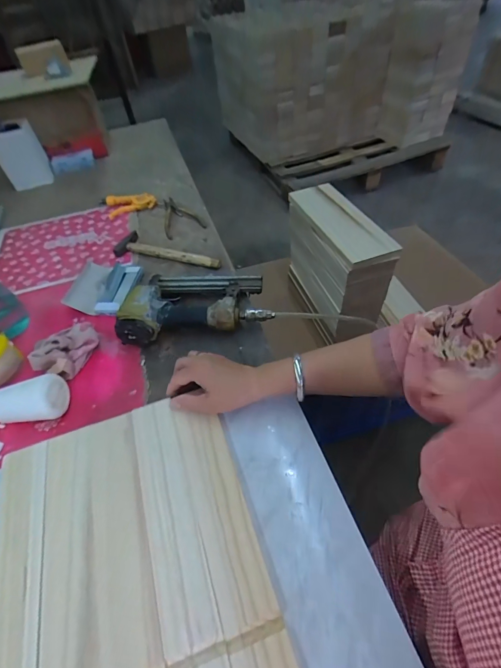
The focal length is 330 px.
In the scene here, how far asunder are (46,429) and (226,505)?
0.30 m

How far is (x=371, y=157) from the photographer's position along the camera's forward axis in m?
2.14

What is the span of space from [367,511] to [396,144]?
7.291ft

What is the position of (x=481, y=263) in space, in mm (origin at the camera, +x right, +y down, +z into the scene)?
(1144, -348, 1658)

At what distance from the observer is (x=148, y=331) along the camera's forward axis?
53.1 centimetres

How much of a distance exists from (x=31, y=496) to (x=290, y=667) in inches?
13.40

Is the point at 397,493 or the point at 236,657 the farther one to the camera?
the point at 397,493

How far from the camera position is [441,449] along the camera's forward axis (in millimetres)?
229

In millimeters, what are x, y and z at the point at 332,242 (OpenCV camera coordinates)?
(158, -176, 640)

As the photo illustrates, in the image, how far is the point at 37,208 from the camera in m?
1.02

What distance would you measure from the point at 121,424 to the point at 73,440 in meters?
0.06

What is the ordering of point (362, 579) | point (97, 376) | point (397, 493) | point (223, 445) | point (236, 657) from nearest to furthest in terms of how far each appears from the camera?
point (236, 657), point (362, 579), point (223, 445), point (97, 376), point (397, 493)

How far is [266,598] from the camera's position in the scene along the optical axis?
12.91 inches

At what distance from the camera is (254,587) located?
13.15 inches

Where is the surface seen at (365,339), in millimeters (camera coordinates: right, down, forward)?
(138, 7, 400)

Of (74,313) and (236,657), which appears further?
(74,313)

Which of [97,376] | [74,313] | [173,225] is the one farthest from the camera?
[173,225]

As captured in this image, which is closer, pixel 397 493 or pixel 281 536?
pixel 281 536

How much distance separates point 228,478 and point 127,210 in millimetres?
736

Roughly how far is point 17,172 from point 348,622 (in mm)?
1246

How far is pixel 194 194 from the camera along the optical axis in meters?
0.89

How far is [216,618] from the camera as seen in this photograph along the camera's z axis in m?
0.32

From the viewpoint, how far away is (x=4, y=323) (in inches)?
23.89
